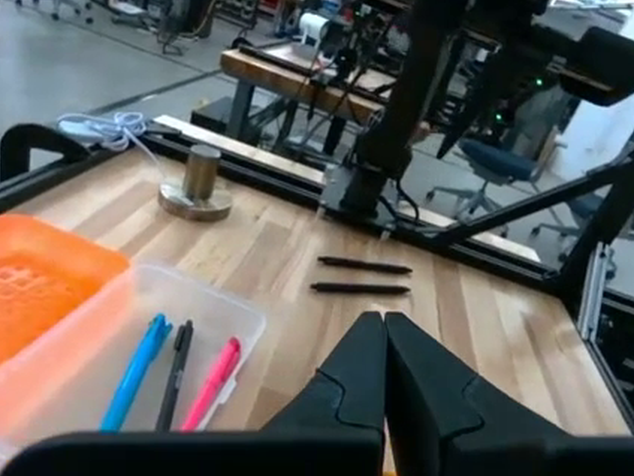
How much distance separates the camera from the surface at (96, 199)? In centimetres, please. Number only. 61.1
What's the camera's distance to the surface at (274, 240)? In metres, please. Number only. 0.657
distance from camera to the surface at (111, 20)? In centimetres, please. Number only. 544.6
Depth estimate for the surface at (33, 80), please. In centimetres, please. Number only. 350.5
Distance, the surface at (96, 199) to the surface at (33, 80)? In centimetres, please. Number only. 351.9
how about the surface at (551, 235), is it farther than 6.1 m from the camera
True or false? False.
